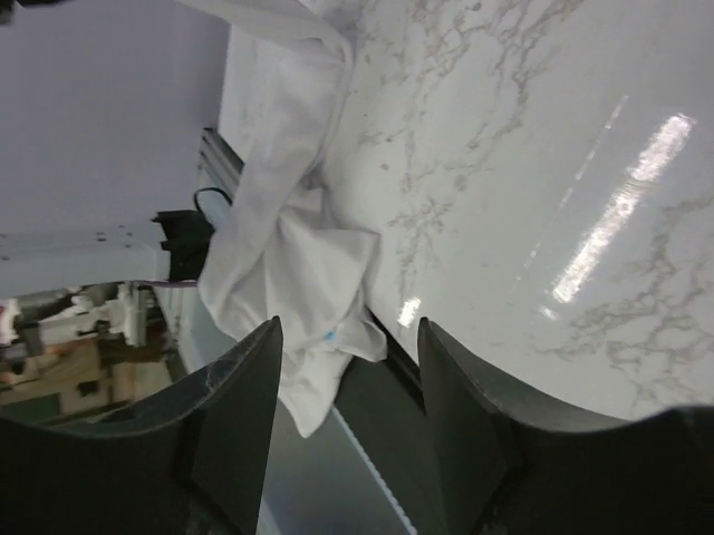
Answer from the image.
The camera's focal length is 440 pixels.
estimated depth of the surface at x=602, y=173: 10.2 in
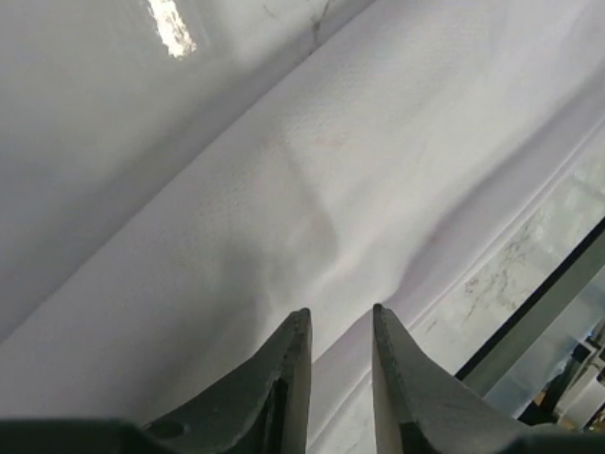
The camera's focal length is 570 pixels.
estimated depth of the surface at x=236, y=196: 5.0 in
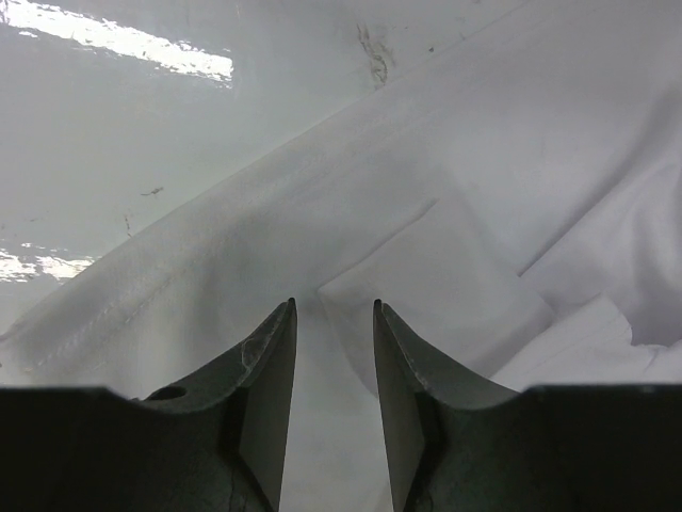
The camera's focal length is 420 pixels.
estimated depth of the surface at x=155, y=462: 1.8 in
